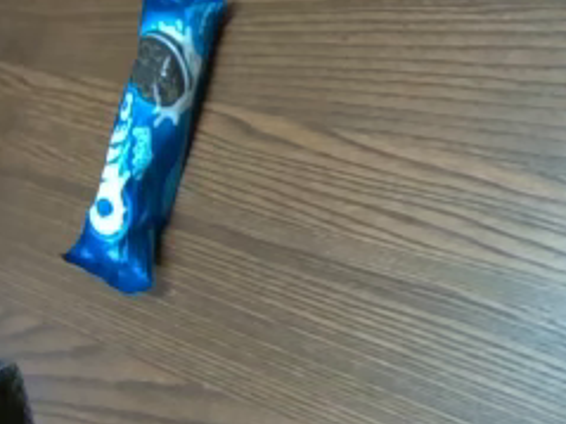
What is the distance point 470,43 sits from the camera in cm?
41.8

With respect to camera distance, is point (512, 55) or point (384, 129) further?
point (384, 129)

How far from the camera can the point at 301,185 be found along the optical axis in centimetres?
45.9

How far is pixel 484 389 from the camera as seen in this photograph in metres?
0.389

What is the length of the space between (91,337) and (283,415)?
14.6 cm

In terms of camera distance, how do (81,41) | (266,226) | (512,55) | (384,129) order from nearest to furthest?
1. (512,55)
2. (384,129)
3. (266,226)
4. (81,41)

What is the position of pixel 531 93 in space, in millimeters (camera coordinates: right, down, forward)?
(134, -63, 397)

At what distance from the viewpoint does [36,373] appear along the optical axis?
0.537 meters

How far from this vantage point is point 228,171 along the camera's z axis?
0.486 m

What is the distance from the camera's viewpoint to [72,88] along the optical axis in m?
0.565

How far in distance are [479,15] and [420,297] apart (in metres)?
0.161

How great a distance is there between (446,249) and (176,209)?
0.593 feet

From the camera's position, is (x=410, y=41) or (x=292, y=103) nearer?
(x=410, y=41)

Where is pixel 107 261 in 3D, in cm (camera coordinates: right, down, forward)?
(-10.0, 2.7, 47.5)

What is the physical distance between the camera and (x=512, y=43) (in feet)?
1.332

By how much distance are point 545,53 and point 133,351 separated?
12.00 inches

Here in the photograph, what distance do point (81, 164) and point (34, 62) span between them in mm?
99

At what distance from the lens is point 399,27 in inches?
17.42

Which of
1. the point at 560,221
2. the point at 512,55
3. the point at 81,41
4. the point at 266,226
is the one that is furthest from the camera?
the point at 81,41

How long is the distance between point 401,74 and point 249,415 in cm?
21.1

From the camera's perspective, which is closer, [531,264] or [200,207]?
[531,264]

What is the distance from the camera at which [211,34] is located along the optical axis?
49.7 cm

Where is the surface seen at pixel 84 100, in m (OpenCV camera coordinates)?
(-0.137, -0.079, 0.557)
